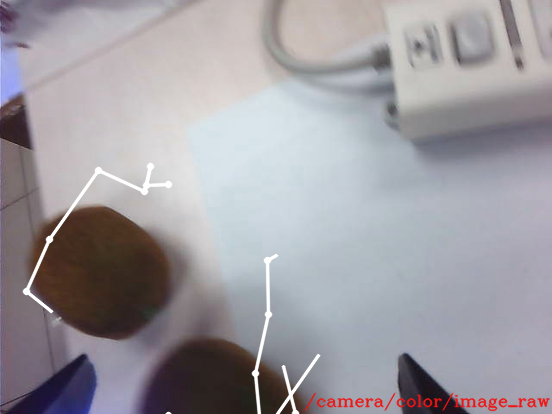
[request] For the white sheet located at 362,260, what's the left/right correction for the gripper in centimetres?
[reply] It comes to 4.6 centimeters to the right.
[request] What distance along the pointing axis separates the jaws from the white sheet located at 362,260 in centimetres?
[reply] 8.6 centimeters in the pointing direction.
